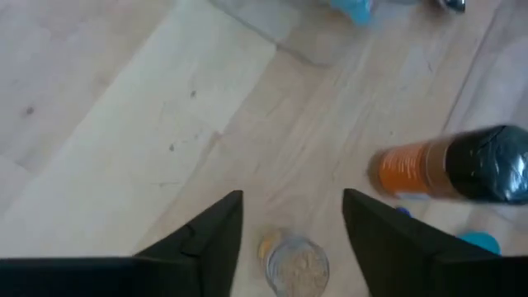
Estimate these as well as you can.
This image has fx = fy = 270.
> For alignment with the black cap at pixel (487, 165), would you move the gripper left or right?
right
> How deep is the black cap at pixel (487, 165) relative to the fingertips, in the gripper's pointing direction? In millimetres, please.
29 mm
